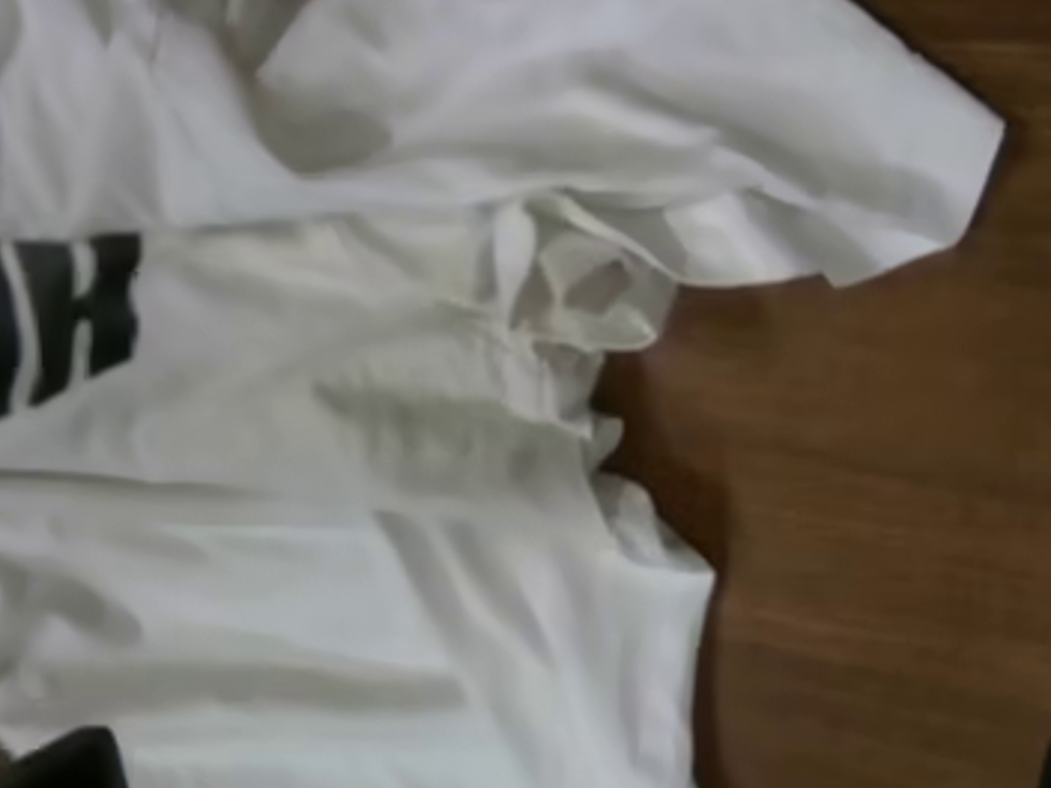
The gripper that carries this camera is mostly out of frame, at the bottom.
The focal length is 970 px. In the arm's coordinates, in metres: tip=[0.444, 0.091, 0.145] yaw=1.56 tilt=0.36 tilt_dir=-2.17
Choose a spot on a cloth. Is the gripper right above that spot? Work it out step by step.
Cloth: pixel (171, 249)
Going straight down, the gripper lands at: (797, 426)
Error right in the image ≈ -0.188 m
Error up in the image ≈ 0.040 m
Image right, in the arm's axes = (cos(yaw), sin(yaw)) = (cos(1.56), sin(1.56)) = (0.011, 1.000)
Image up, in the arm's axes = (-sin(yaw), cos(yaw)) = (-1.000, 0.011)
Move = error right * image right + error up * image up = -0.188 * (0.011, 1.000) + 0.040 * (-1.000, 0.011) = (-0.042, -0.188) m
Target = tip + move = (0.444, 0.091) + (-0.042, -0.188) = (0.402, -0.097) m
Length of the move = sqrt((-0.042)^2 + (-0.188)^2) = 0.193 m
Lined up (within 0.02 m)? 0.193 >= 0.02, so no
